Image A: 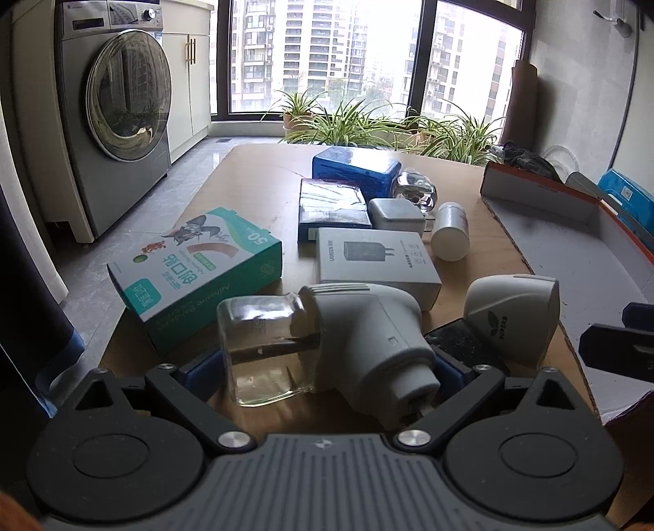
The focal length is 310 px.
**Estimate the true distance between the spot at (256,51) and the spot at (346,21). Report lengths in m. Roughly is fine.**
0.6

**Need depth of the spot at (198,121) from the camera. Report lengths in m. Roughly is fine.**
1.4

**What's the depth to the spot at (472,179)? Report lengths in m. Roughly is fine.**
0.4

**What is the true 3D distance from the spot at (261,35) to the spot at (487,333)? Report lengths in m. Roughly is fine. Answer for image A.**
2.0

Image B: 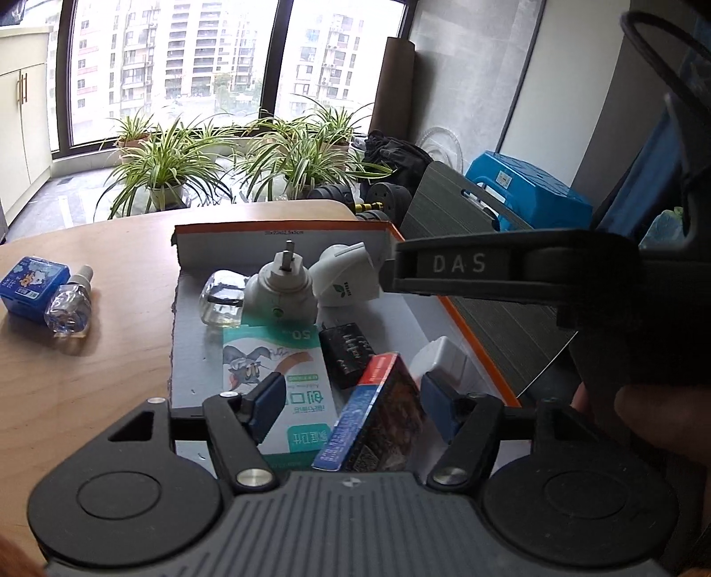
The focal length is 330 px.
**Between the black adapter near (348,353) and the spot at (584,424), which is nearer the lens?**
spot at (584,424)

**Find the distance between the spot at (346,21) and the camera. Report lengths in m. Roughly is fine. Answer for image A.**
1.3

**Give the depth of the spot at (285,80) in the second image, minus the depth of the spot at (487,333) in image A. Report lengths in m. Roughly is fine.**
1.3

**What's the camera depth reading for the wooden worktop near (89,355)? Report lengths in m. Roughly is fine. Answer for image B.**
0.2

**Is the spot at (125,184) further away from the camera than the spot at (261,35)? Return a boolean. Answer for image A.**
false

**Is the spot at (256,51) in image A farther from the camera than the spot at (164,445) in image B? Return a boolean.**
true

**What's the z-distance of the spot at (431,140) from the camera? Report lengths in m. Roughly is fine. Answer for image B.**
1.4

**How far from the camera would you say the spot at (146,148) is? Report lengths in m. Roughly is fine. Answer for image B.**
1.0

